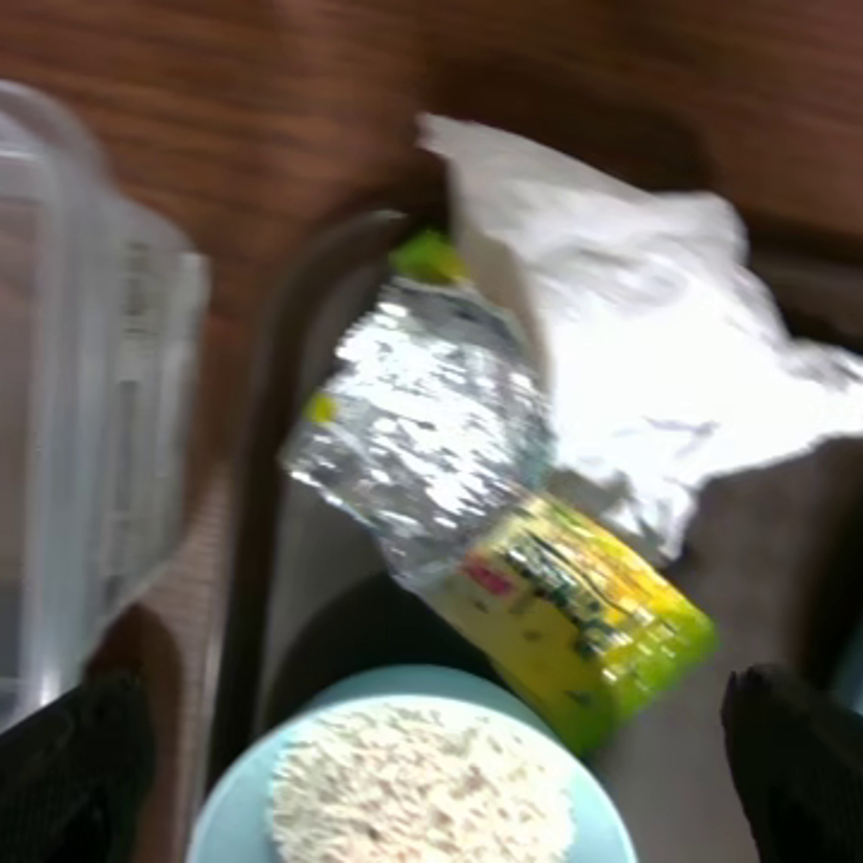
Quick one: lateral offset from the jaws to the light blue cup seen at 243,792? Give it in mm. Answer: left 54 millimeters
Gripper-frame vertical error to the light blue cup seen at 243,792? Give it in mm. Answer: down 117 millimeters
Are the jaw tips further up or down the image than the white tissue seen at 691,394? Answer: down
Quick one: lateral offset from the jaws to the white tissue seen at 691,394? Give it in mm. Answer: right 71 millimeters
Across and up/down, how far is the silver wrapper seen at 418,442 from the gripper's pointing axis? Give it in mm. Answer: left 4 millimeters, down 26 millimeters
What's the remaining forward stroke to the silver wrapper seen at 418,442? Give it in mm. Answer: approx. 123 millimeters
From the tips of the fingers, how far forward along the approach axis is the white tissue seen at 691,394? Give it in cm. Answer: approx. 12.7 centimeters
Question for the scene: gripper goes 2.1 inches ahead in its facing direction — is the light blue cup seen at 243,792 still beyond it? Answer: yes
